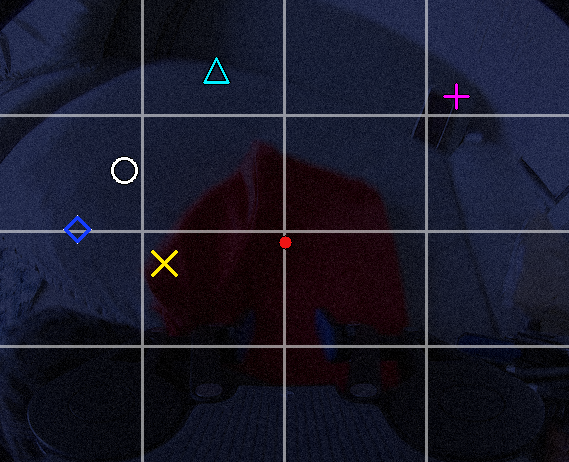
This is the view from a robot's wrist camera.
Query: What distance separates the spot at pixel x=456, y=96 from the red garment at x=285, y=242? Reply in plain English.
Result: 0.676 m or so.
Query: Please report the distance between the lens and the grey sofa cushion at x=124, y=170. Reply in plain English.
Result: I'd estimate 0.252 m.
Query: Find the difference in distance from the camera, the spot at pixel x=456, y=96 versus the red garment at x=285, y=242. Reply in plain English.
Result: I'd say 0.289 m.
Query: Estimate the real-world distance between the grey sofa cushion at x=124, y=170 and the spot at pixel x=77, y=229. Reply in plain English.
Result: It's about 0.091 m.
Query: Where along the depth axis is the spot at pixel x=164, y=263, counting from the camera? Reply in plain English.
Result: That's 0.170 m.
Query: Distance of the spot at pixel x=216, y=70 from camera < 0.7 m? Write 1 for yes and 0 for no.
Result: 1
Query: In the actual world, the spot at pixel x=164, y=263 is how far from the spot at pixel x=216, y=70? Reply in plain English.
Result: roughly 0.534 m
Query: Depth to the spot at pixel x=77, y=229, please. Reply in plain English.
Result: Approximately 0.199 m.
